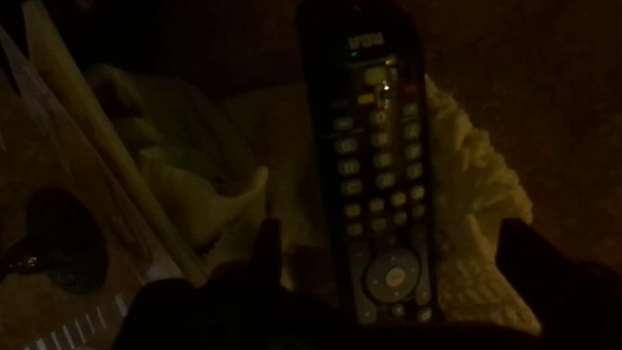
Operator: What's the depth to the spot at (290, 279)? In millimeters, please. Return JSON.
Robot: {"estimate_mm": 188}
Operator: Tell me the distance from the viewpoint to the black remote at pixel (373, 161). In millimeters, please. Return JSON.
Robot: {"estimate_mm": 157}
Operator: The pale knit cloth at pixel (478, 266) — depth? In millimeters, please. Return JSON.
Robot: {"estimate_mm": 178}
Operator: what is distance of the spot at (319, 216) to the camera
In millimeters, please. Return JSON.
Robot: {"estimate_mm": 178}
